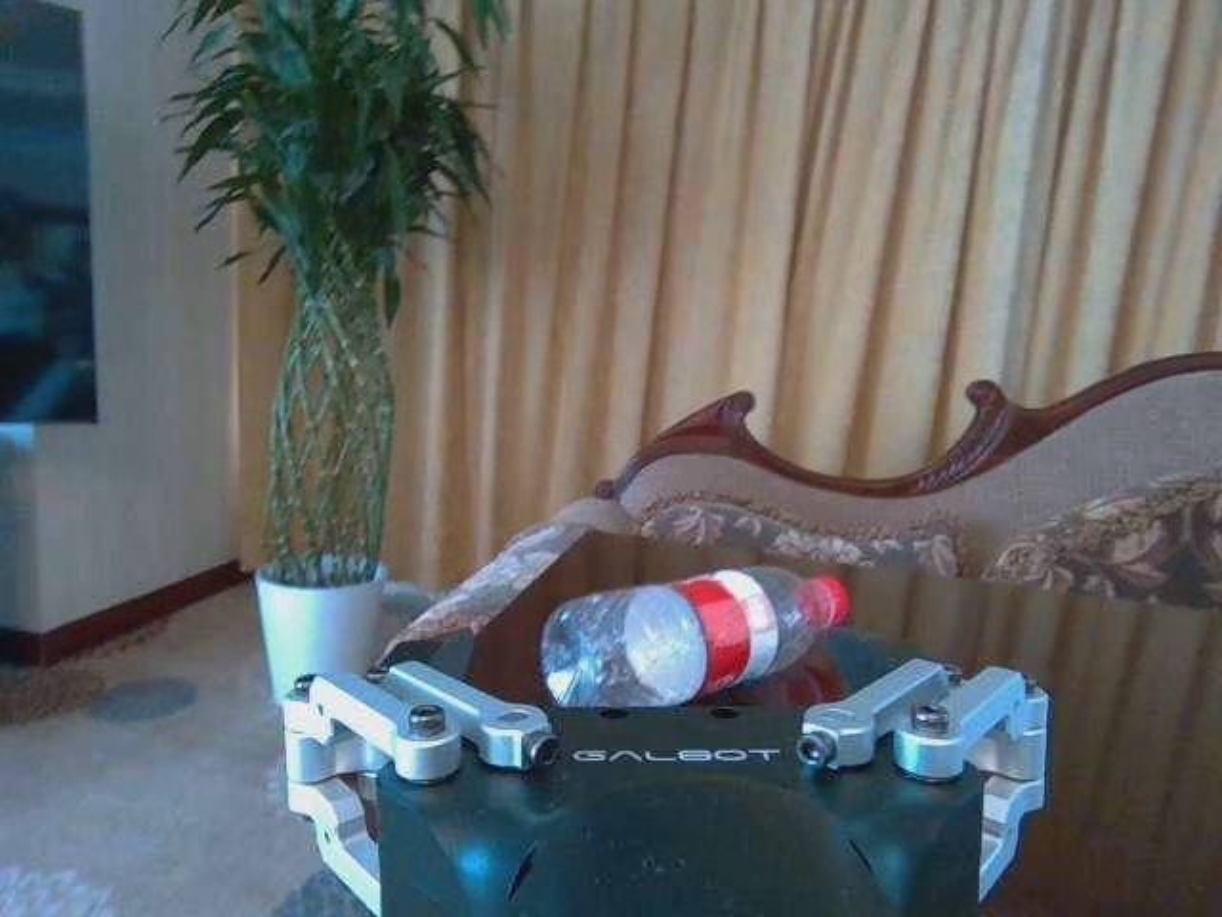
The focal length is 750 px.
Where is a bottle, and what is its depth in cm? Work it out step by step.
Pixel: (692, 635)
Edges: (685, 580), (706, 695)
Size in pixels = sqrt((706 - 685)^2 + (695 - 580)^2) = 117 px
Real size: about 6.0 cm
Distance = focal length * real size / size in pixels = 750 * 6.0 / 117 = 38.5 cm
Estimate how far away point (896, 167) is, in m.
2.175
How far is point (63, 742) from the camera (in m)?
1.707
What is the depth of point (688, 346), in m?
2.378
